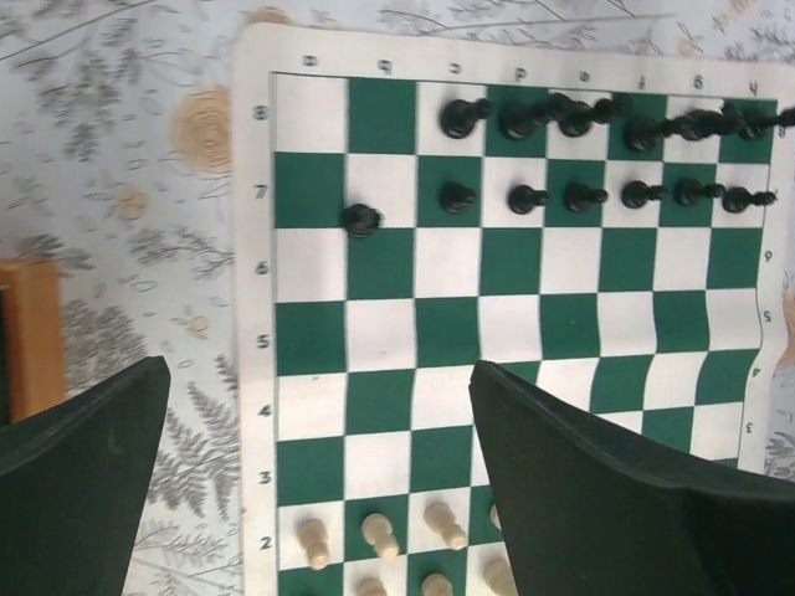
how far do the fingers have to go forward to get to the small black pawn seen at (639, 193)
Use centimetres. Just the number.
15.3

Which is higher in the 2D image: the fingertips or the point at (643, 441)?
the fingertips

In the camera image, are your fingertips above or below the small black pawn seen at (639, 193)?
below

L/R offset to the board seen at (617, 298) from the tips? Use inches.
6.6 to the right

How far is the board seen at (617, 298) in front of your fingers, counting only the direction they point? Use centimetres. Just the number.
11.8

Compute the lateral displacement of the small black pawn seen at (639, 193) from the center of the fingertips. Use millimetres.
172 to the right

